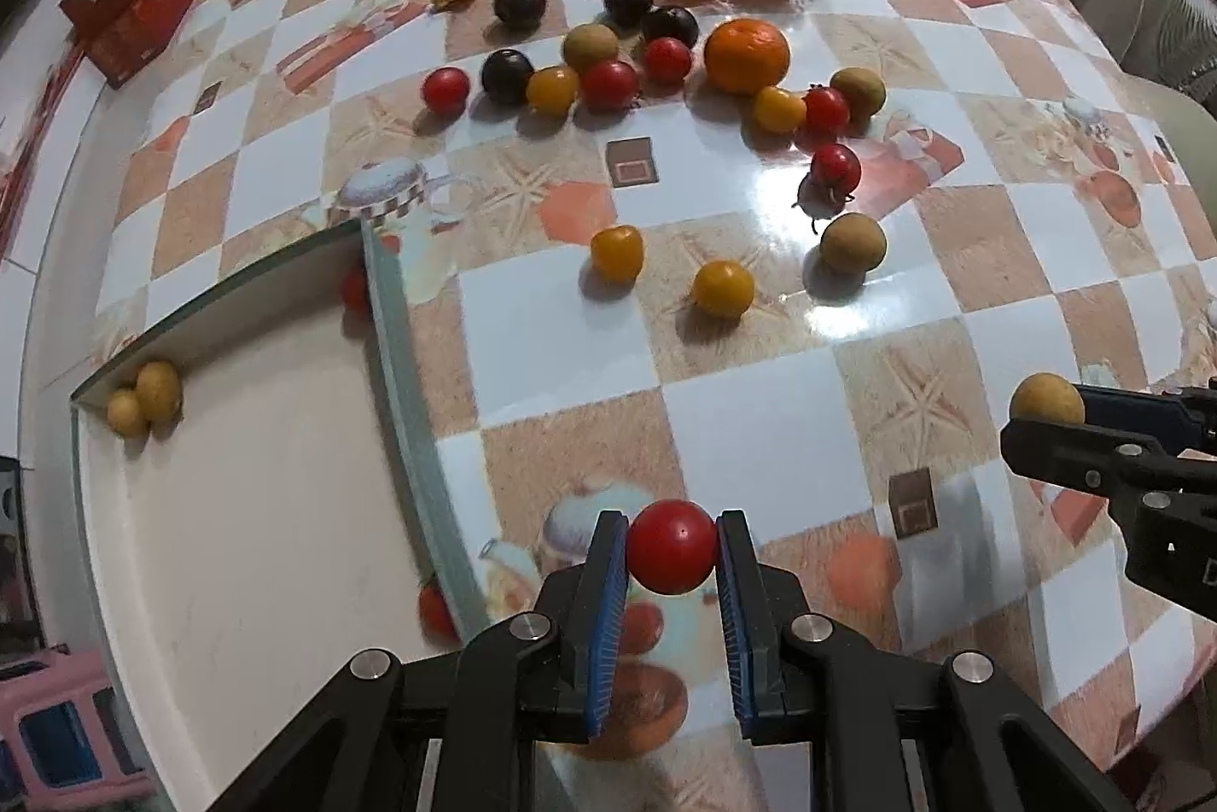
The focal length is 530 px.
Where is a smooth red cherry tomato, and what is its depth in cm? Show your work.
Position in the image: (672, 543)
Edge pixels: (671, 499), (671, 593)
Apparent span = 593 - 499 = 94 px
Physical span ≈ 2.1 cm
Distance from the camera = focal length × physical span / apparent span = 530 × 2.1 / 94 = 11.8 cm
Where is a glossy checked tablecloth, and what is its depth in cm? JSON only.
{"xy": [539, 320], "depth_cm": 19.0}
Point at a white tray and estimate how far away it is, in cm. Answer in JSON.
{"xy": [240, 534], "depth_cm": 15.8}
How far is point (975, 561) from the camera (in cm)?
18.2
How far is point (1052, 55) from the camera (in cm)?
25.6
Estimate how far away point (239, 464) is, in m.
0.165
